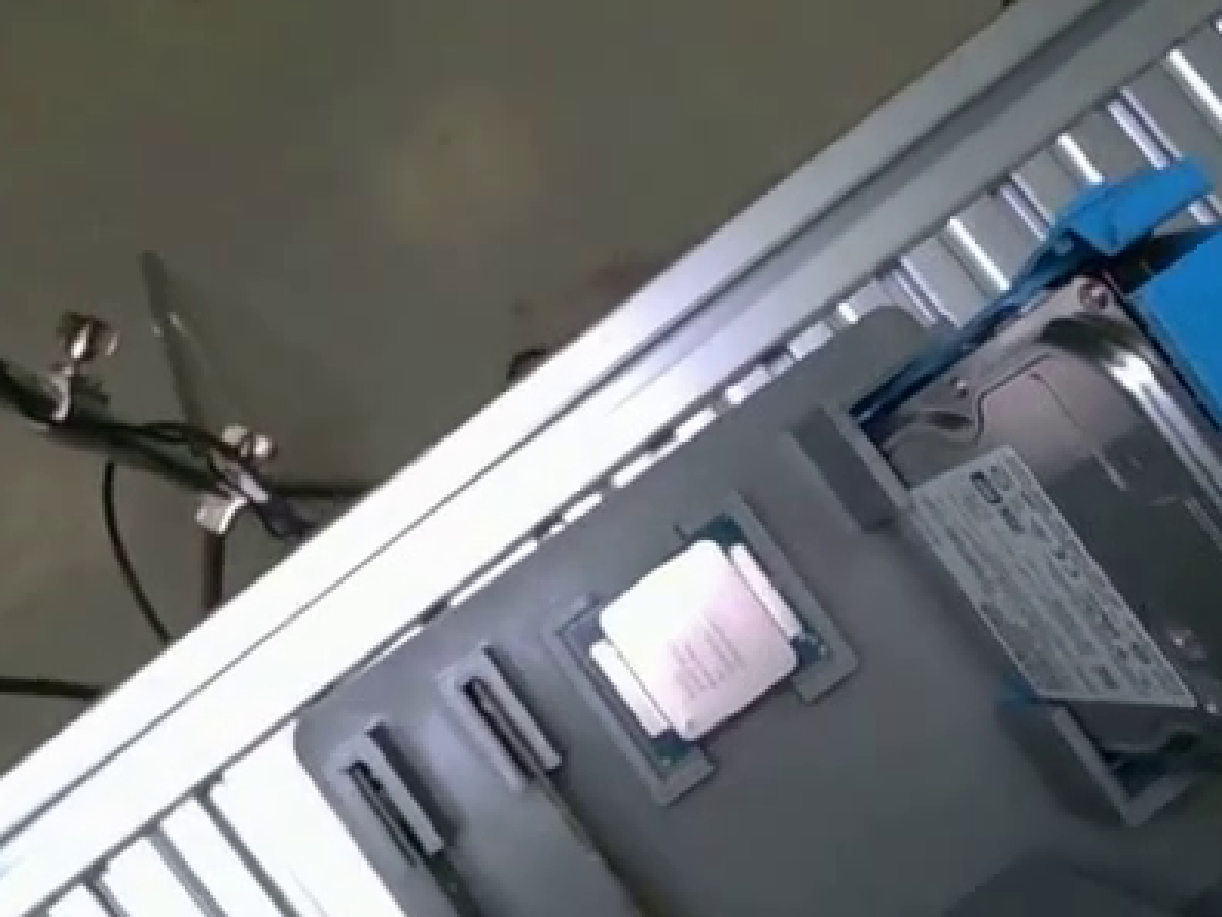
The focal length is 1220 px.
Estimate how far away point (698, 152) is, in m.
1.206
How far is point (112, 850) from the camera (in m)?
0.340
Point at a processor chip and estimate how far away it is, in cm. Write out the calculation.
Pixel: (692, 634)
Endpoints: (618, 699), (772, 587)
Apparent span = √((772 − 618)² + (699 − 587)²) = 190 px
Physical span ≈ 5.0 cm
Depth = focal length × physical span ÷ apparent span = 1220 × 5.0 ÷ 190 = 32.1 cm
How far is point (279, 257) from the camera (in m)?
1.216
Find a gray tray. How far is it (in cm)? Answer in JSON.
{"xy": [902, 866], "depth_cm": 32.4}
